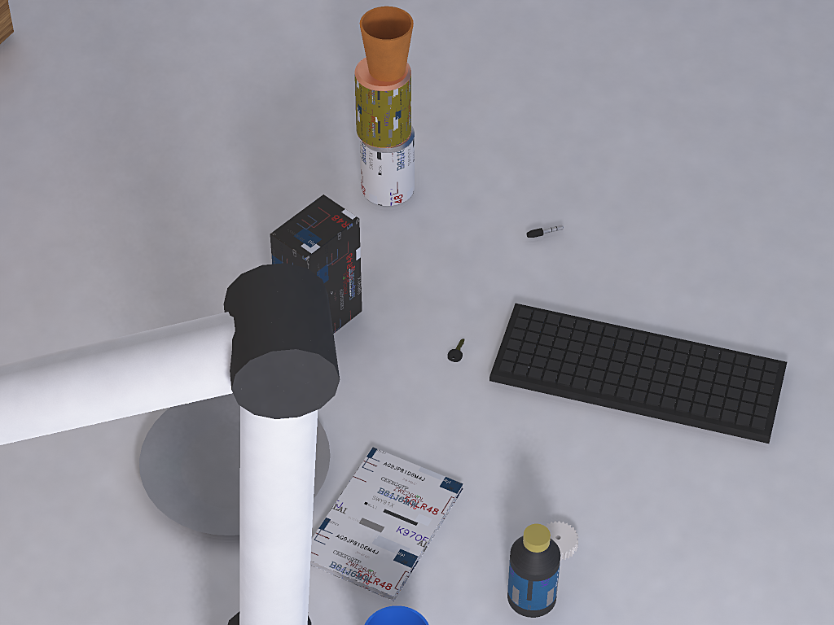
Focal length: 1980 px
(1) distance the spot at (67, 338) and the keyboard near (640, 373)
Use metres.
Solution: 0.74
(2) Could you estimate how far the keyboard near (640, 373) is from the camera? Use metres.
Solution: 2.51
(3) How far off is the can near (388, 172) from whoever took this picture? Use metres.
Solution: 2.67
